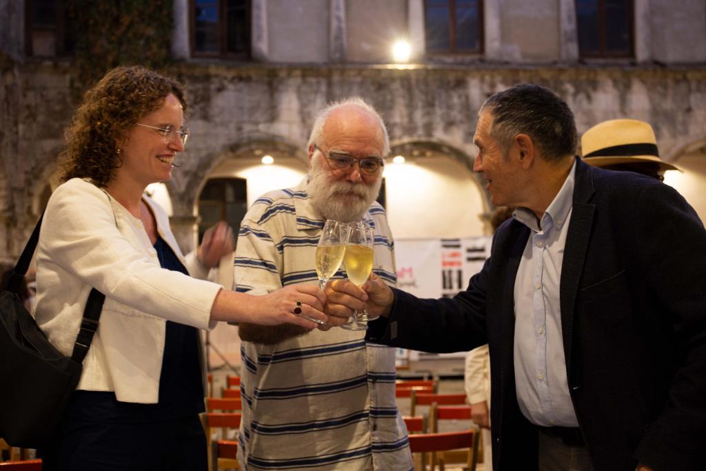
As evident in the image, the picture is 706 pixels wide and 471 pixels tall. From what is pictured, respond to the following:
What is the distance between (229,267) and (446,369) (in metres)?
4.94

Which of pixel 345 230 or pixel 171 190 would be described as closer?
pixel 345 230

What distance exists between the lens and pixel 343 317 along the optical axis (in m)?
2.08

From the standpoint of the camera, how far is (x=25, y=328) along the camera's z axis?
2154mm

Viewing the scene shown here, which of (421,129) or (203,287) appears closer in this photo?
(203,287)

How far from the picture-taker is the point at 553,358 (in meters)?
2.20

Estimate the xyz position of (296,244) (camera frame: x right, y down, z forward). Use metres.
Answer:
(-0.19, 0.03, 2.69)

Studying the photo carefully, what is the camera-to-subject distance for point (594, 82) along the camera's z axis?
1394cm

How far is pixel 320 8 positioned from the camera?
1393cm

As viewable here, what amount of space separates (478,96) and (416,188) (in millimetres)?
2832

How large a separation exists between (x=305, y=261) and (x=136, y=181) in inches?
24.6

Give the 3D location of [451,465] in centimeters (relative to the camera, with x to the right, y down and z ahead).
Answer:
(80, 187, 631)

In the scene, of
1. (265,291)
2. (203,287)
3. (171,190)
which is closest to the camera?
(203,287)

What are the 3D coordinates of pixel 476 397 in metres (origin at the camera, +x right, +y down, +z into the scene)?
(0.68, 0.89, 4.27)

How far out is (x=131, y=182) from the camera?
242 centimetres

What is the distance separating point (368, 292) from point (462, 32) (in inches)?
497

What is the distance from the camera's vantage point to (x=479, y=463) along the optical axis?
6.01 m

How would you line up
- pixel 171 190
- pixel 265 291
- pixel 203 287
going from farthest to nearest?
pixel 171 190, pixel 265 291, pixel 203 287

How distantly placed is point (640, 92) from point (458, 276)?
17.8ft

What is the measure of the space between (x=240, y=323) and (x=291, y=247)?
373 mm

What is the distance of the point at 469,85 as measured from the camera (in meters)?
13.7

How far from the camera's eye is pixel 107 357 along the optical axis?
7.13ft
